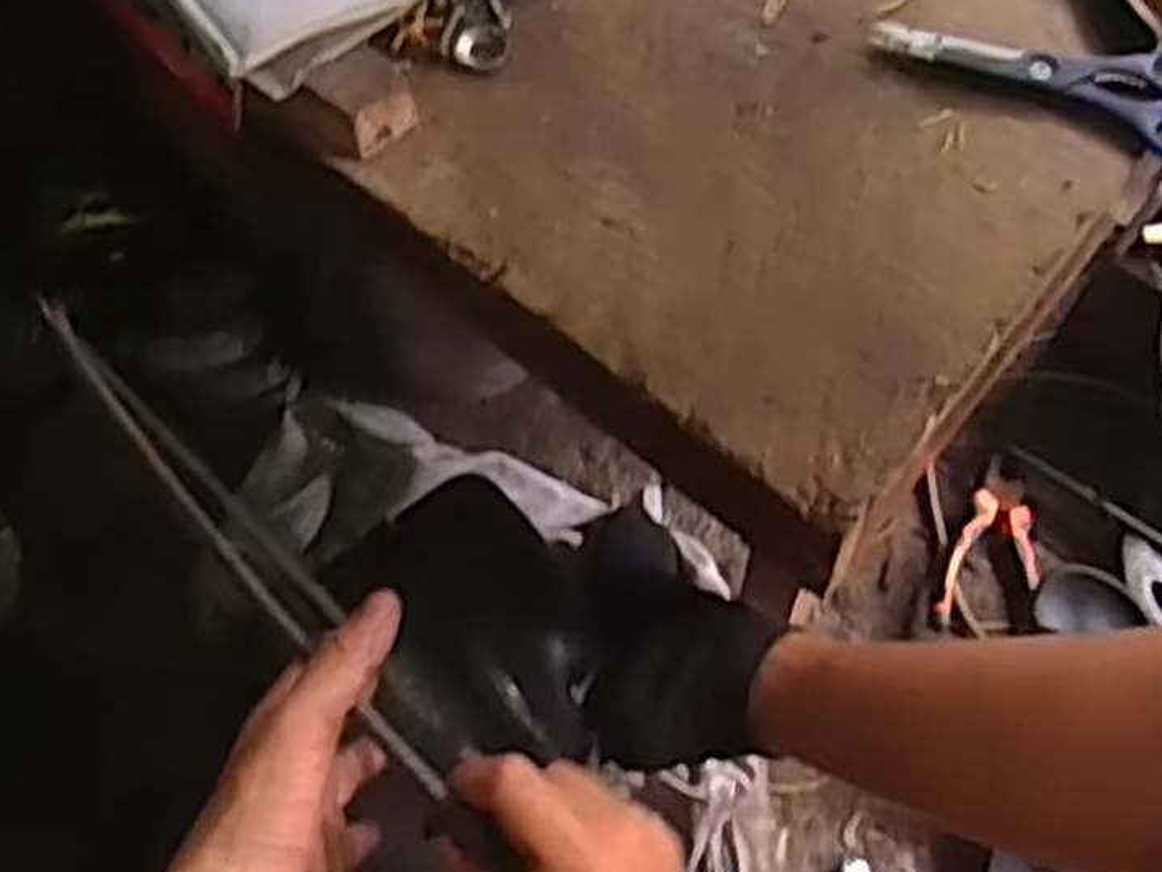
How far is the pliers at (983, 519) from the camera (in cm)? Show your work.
Opposite edges: (999, 457), (942, 630)
True size parallel to the image plane ~ 12.6 cm
Apparent size = sqrt((999 - 942)**2 + (630 - 457)**2) = 182 px
Focal length ~ 1250 px
Distance = focal length * true size / apparent size = 1250 * 12.6 / 182 = 86.5 cm
